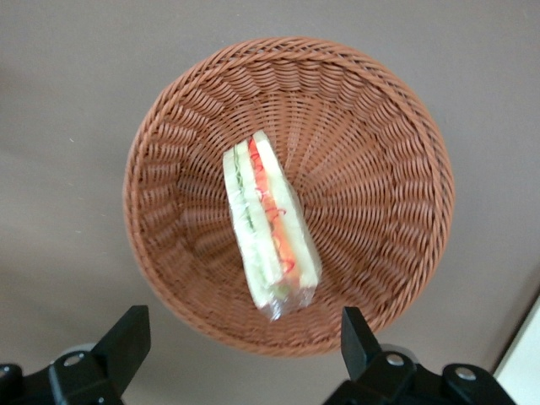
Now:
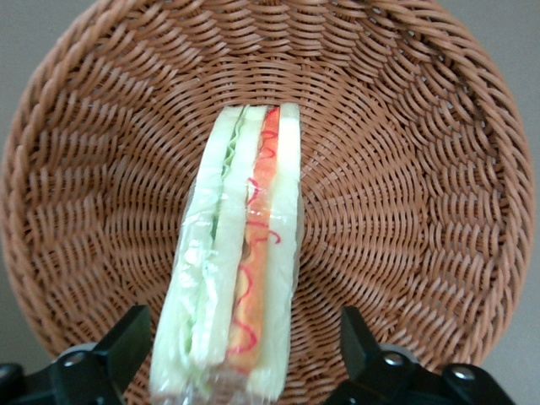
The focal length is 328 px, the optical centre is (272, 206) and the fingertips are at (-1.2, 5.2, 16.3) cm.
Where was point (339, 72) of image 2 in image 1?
[314, 97]
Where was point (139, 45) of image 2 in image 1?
[186, 111]
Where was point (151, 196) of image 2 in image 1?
[204, 199]
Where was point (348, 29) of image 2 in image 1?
[312, 75]
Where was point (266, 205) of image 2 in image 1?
[270, 198]
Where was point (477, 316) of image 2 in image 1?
[426, 246]
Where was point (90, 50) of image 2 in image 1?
[161, 122]
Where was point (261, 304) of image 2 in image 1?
[289, 246]
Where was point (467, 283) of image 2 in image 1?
[419, 224]
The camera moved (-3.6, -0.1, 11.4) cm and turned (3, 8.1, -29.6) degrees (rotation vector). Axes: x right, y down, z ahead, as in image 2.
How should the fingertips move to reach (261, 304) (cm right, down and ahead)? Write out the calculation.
Match in image 1: (289, 246)
Lens distortion: small
With the camera's turn undone = (289, 246) rotated by (-3, -8.1, 29.6) degrees = (218, 255)
Shift in y = 255 - 304 = -49 px
Pixels from centre = 255 - 206 = 49 px
Depth = (focal length · move down - pixels from centre · move ahead) / shift = (328 · (-0.1) - 49 · 11.4) / (-49) = (-32.8 - 558.6) / (-49) = -591.4 / (-49) = 12.1 cm
Right of the camera = (x - centre x) · depth / focal length = (261 - 272) · 12.1 / 328 = -0.4 cm
Down from the camera = (y - centre y) · depth / focal length = (304 - 206) · 12.1 / 328 = 3.6 cm
Offset = (right, down, depth) - fingertips = (-0.4, 3.6, 12.1) - (-1.2, 5.2, 16.3) = (0.8, -1.6, -4.2) cm
Is that point where the fingertips would close? no
